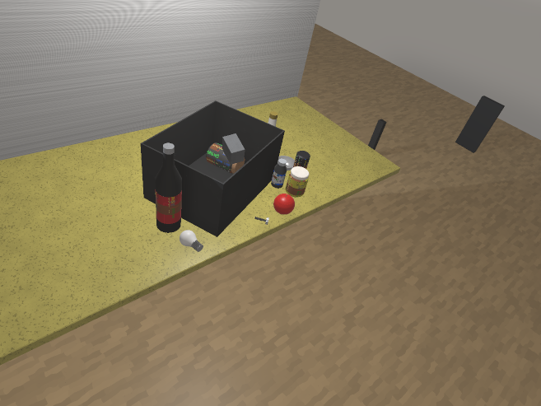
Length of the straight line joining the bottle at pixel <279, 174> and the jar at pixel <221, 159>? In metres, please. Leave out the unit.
0.23
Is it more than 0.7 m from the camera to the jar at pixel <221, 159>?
Yes
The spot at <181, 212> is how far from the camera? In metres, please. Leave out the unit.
1.23
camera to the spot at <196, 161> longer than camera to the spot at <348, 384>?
No
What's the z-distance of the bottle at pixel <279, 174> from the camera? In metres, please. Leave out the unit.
1.41
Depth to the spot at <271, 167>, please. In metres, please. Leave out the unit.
1.40
